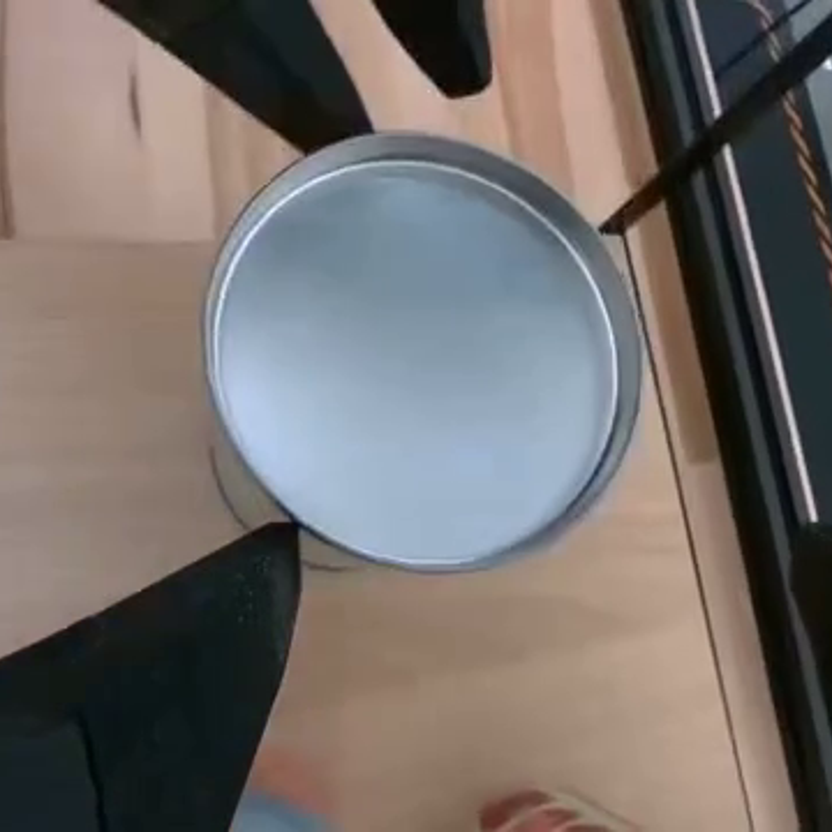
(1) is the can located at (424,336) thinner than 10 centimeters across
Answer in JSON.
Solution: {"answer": true}
